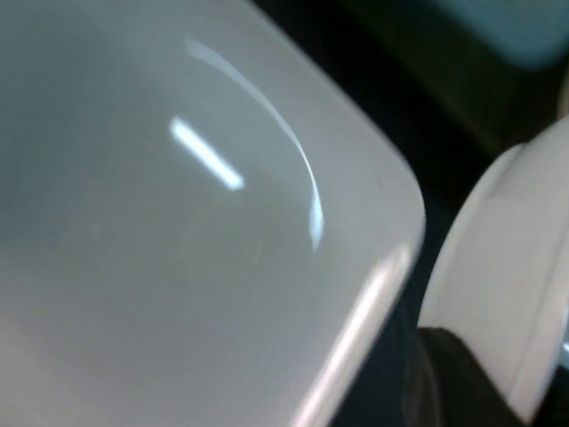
Give a pixel on the large white plate, and its distance along the optical axis in centimetres.
Answer:
115,238, 28.6 centimeters
